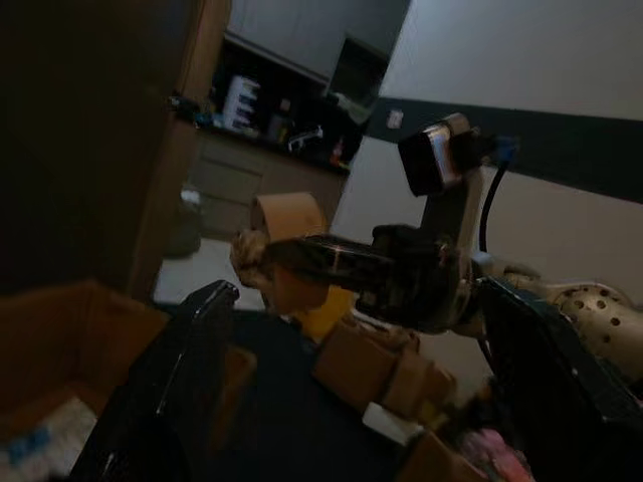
- What distance is the point at <93, 404> from the camera at?
A. 37.1 inches
B. 25.7 inches
- B. 25.7 inches
- Compare the depth of the point at <4, 459> and the point at <133, 379>. Which is farther?
A. the point at <4, 459>
B. the point at <133, 379>
- A. the point at <4, 459>
- How far from the camera would you say the point at <435, 185> is?
A. 18.0 inches
B. 9.0 inches
- B. 9.0 inches
